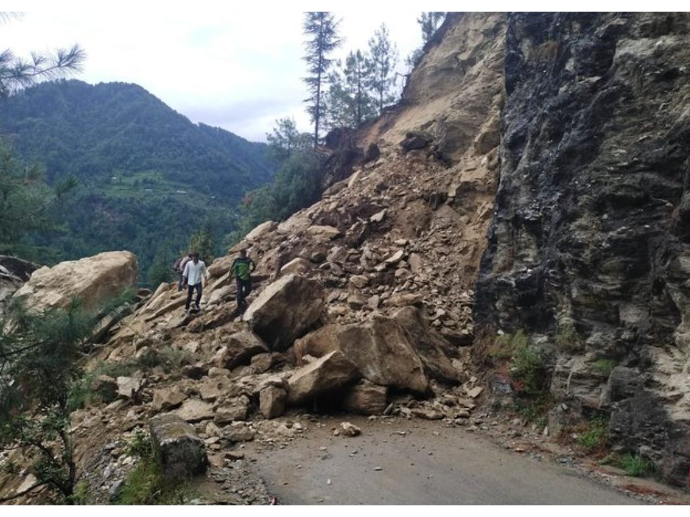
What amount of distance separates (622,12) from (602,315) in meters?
5.57

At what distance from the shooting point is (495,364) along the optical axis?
10511 millimetres

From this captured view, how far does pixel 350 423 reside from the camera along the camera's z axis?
8.89 metres

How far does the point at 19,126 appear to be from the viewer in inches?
2782

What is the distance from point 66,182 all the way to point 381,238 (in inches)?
436

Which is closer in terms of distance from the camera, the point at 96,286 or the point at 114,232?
the point at 96,286

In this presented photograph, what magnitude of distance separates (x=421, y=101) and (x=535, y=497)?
70.6 ft

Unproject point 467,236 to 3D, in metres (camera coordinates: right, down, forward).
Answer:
(3.52, -0.62, 15.09)

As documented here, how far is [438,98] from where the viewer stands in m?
24.3

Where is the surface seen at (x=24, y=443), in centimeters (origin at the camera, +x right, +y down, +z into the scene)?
(-457, 263, 756)

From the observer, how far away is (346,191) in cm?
2042

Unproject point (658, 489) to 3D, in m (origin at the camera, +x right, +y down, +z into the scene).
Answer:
(3.84, 2.83, 6.44)

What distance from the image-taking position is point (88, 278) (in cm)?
1765

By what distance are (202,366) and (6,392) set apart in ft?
17.5

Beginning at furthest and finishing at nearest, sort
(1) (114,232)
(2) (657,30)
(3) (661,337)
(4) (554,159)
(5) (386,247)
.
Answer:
(1) (114,232)
(5) (386,247)
(4) (554,159)
(2) (657,30)
(3) (661,337)

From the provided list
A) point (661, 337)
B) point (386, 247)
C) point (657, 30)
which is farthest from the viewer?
point (386, 247)

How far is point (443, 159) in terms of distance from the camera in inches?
770

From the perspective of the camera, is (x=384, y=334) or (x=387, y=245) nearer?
(x=384, y=334)

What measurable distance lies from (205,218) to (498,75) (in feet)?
131

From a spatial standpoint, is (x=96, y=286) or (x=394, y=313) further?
(x=96, y=286)

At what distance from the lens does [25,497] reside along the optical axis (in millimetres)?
8645

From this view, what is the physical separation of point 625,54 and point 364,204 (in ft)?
32.7

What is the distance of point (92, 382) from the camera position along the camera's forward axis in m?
10.2
